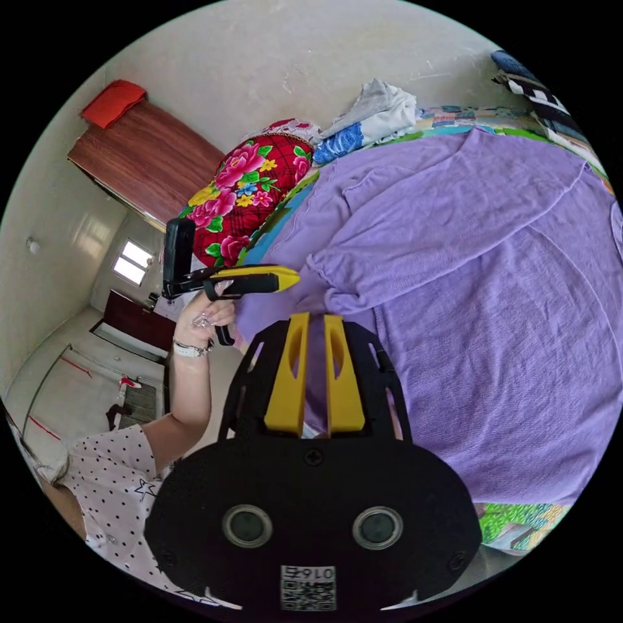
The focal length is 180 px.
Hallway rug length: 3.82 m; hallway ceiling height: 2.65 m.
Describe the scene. A fisheye view shows a room with a large purple cloth spread over a bed, with a red floral bundle and other folded fabrics near the wall. A black gripper with yellow jaws is in the foreground. On the left, a person in a dotted white top holds another yellow-and-black gripper.
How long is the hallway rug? The hallway rug is 3.82 m long.
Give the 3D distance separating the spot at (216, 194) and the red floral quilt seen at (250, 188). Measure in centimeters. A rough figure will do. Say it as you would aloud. twenty-five centimetres
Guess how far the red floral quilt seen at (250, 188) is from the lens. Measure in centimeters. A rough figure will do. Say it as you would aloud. seventy-one centimetres
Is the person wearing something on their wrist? Yes, there is a band that looks like a watch or bracelet on their wrist.
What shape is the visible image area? It is a circular fisheye view surrounded by black corners.
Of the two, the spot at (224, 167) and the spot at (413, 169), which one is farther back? the spot at (224, 167)
